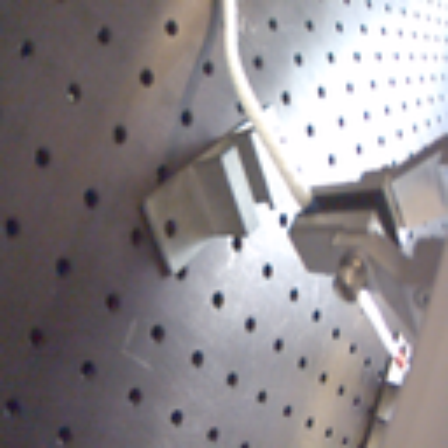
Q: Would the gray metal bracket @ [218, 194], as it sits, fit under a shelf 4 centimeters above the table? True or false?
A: True
